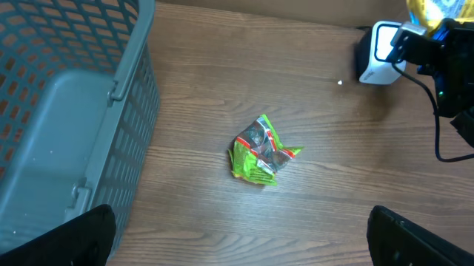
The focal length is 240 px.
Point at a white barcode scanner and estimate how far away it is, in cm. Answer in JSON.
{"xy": [375, 72], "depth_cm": 55.8}
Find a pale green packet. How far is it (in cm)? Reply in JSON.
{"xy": [261, 155], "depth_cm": 48.4}
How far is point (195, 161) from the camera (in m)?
0.510
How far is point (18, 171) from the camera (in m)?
0.469
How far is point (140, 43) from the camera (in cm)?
26.8
